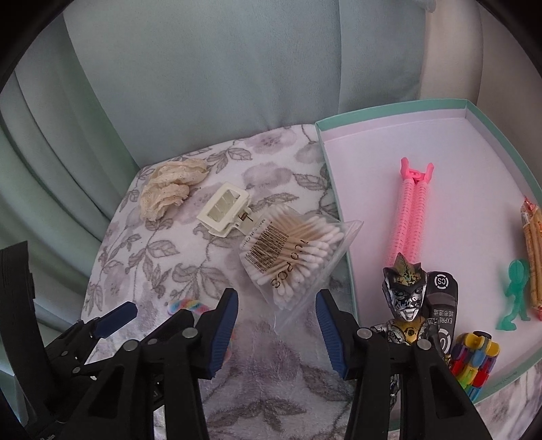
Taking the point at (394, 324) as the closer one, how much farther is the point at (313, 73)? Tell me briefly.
The point at (313, 73) sits deeper in the scene than the point at (394, 324), by 107 millimeters.
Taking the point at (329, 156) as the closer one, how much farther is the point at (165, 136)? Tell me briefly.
The point at (165, 136) sits deeper in the scene than the point at (329, 156), by 77 millimeters.
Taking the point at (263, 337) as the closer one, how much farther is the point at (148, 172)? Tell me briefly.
The point at (148, 172) sits deeper in the scene than the point at (263, 337), by 199 millimeters.
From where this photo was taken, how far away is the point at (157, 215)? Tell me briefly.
From where the picture was taken, the point at (157, 215) is about 239 millimeters away.
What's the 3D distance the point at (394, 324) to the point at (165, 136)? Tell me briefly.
The distance of the point at (394, 324) from the point at (165, 136) is about 395 millimeters.
